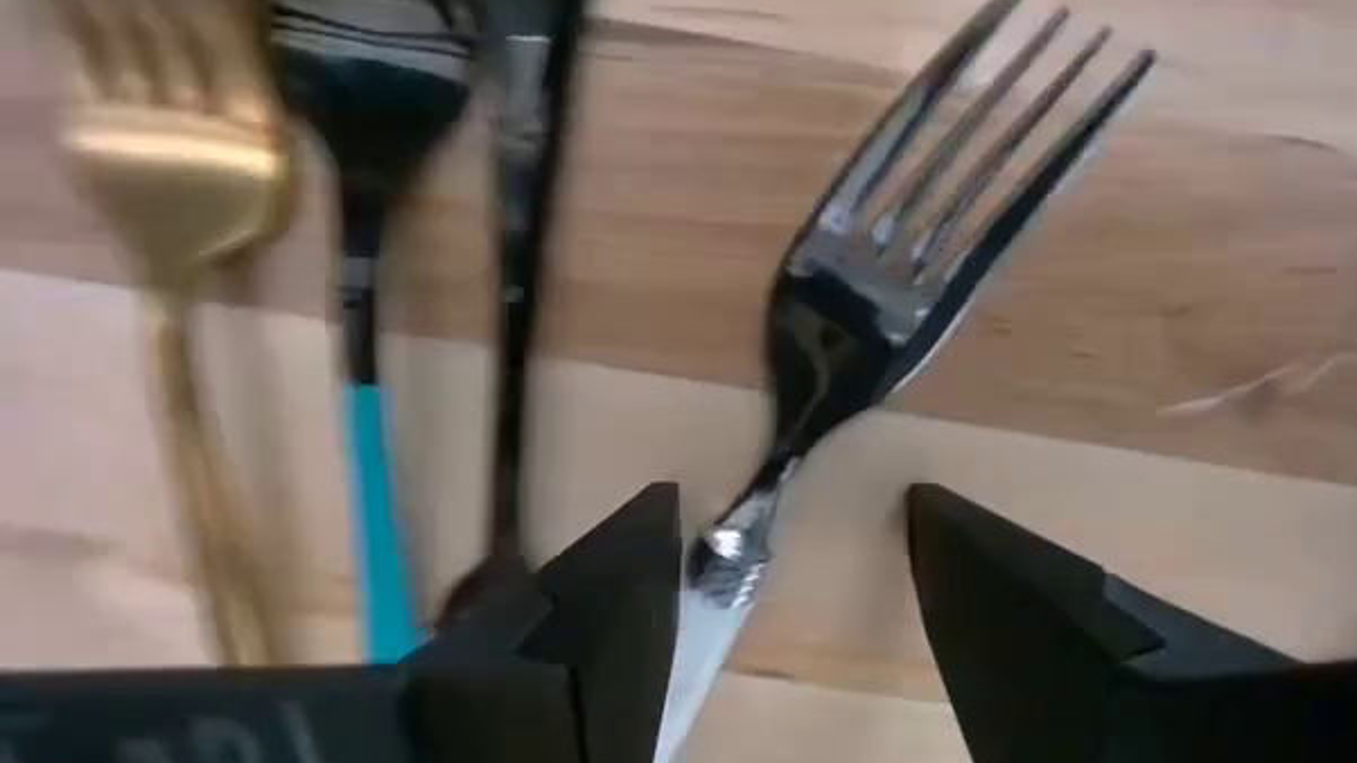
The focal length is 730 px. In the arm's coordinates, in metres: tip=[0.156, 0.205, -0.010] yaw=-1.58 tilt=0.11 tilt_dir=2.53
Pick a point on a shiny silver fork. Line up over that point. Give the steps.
Shiny silver fork: pixel (904, 274)
Going straight down, the gripper lands at: (806, 472)
Gap right in the picture ≈ 0.012 m
Gap up in the picture ≈ 0.033 m
Picture right, in the arm's axes = (cos(yaw), sin(yaw)) = (cos(-1.58), sin(-1.58)) = (-0.009, -1.000)
Picture up, in the arm's axes = (-sin(yaw), cos(yaw)) = (1.000, -0.009)
Move = gap right × picture right + gap up × picture up = 0.012 × (-0.009, -1.000) + 0.033 × (1.000, -0.009) = (0.033, -0.012) m
Goal = tip + move = (0.156, 0.205) + (0.033, -0.012) = (0.189, 0.193) m
Length of the move = √(0.033² + (-0.012)²) = 0.035 m
Lined up already (within 0.02 m)? 0.035 ≥ 0.02, so no
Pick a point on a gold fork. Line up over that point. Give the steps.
Gold fork: pixel (170, 183)
Going straight down, the gripper lands at: (806, 472)
Gap right in the picture ≈ -0.088 m
Gap up in the picture ≈ 0.045 m
Picture right, in the arm's axes = (cos(yaw), sin(yaw)) = (cos(-1.58), sin(-1.58)) = (-0.009, -1.000)
Picture up, in the arm's axes = (-sin(yaw), cos(yaw)) = (1.000, -0.009)
Move = gap right × picture right + gap up × picture up = -0.088 × (-0.009, -1.000) + 0.045 × (1.000, -0.009) = (0.046, 0.088) m
Goal = tip + move = (0.156, 0.205) + (0.046, 0.088) = (0.202, 0.293) m
Length of the move = √(0.046² + 0.088²) = 0.099 m
Lined up already (within 0.02 m)? 0.099 ≥ 0.02, so no
